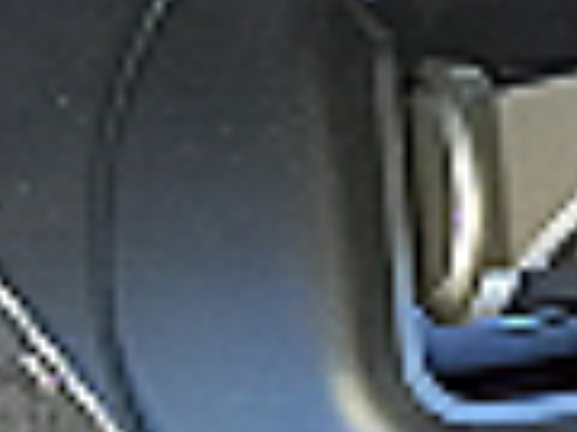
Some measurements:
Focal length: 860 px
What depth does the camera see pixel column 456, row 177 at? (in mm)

376

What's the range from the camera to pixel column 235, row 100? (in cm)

44.4

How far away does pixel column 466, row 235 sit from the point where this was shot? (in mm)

374

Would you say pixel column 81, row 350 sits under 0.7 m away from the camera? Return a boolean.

True

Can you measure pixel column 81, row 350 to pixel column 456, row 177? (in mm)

184

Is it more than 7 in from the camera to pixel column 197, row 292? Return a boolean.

True

